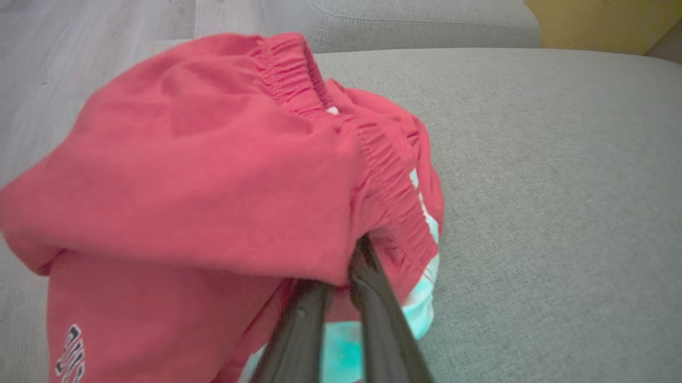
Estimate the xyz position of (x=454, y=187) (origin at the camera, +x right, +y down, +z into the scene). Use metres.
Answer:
(0.099, -0.003, 0.230)

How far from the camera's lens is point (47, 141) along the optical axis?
0.652m

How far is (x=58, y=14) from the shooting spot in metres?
1.029

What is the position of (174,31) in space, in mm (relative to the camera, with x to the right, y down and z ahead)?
(-678, -653, 1059)

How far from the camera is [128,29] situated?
102.5cm

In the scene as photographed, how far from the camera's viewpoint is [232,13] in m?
1.232

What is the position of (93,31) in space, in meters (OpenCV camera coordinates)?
(-0.959, -0.621, 0.983)

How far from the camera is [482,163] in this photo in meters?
0.225

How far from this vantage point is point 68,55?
2.867 feet

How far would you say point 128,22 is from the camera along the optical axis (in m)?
1.058

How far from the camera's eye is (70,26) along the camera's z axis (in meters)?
0.981

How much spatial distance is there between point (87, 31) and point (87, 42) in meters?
0.090

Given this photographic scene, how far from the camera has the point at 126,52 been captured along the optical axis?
92.9 cm
